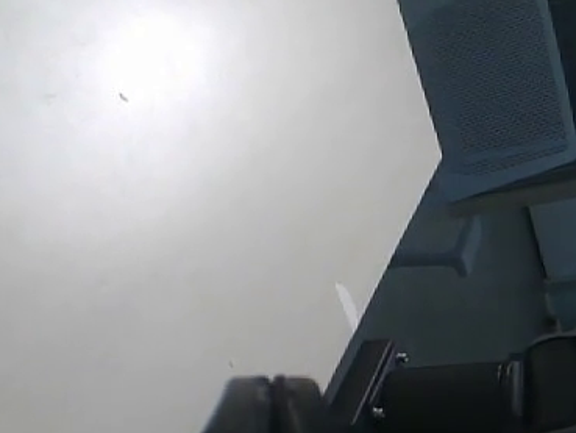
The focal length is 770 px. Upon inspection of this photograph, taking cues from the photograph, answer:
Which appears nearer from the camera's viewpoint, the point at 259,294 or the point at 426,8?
the point at 259,294

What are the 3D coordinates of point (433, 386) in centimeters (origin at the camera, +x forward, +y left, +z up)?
(53.0, -10.0, -11.7)

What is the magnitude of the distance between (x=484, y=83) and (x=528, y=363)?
1.258 m

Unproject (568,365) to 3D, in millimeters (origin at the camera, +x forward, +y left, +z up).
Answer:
(510, -184, -97)

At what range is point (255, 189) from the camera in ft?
1.618

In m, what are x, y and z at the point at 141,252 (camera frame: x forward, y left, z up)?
(0.378, 0.073, -0.018)

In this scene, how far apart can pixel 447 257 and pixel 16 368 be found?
4.183 feet

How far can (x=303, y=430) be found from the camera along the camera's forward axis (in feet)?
0.316

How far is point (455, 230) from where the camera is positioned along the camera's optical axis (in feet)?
5.351

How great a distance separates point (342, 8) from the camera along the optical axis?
0.696 metres

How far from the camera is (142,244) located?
0.380 metres

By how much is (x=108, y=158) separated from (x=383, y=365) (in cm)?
28.3

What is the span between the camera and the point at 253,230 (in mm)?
481

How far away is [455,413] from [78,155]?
308mm

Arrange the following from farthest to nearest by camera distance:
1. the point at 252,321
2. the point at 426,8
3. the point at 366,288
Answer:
the point at 426,8, the point at 366,288, the point at 252,321

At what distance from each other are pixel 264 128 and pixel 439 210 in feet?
4.467

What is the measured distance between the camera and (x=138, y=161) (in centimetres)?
39.0

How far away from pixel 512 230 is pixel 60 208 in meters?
4.413

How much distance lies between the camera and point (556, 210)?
4.640 metres

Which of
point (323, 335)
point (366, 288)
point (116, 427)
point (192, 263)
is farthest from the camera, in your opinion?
point (366, 288)

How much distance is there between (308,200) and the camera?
0.561 metres

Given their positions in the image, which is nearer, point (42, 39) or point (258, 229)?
point (42, 39)

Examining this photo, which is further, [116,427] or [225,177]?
[225,177]
